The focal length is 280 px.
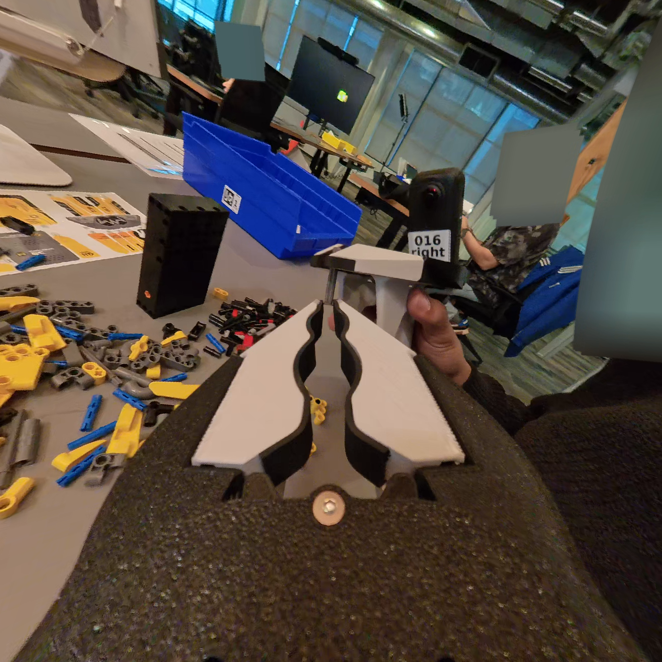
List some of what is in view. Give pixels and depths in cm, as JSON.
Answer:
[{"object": "seated person", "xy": [512, 258], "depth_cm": 164.3}, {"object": "blue bin", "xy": [272, 200], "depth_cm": 41.8}, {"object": "grey table", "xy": [43, 537], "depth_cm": 12.9}, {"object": "short grey rod", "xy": [331, 286], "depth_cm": 15.7}, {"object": "black perforated block", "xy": [179, 254], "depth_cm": 22.6}]

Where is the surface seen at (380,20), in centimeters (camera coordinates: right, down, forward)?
(83.5, -520.5, 465.6)

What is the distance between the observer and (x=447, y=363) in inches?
9.55

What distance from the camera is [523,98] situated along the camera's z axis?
4.33m

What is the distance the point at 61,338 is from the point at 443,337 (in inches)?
10.94

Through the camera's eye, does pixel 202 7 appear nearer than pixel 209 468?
No

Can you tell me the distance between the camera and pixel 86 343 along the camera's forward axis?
20.2cm

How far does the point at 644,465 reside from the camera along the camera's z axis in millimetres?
172

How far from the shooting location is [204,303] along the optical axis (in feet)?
0.97

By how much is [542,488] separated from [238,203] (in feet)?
1.68

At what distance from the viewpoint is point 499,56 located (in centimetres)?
417.2

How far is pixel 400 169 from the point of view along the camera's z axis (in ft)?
7.81

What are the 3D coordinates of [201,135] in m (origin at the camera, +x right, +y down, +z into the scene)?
(-0.210, -0.317, 0.450)

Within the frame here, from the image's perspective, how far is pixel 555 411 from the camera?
0.895 ft

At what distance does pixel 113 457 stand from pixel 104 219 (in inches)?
11.63

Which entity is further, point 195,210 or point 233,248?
point 233,248

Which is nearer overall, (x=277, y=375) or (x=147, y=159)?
(x=277, y=375)
